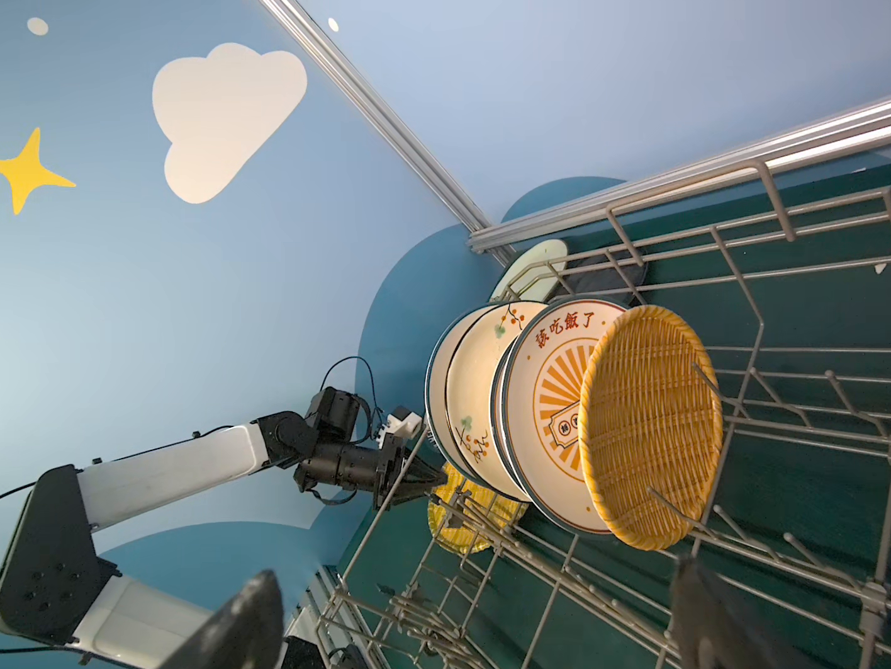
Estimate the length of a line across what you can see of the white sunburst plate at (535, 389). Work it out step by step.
Physical size ≈ 17.2 cm
Edges: (547, 514), (561, 301)
Apparent size = sqrt((561 - 547)^2 + (514 - 301)^2) = 213 px
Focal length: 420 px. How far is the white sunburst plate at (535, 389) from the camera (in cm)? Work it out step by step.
Distance from the camera = focal length * physical size / apparent size = 420 * 17.2 / 213 = 33.9 cm
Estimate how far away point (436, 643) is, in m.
0.439
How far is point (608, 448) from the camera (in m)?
0.316
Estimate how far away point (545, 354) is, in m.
0.384
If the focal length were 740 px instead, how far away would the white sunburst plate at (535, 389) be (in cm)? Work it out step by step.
Distance from the camera = focal length * physical size / apparent size = 740 * 17.2 / 213 = 59.8 cm
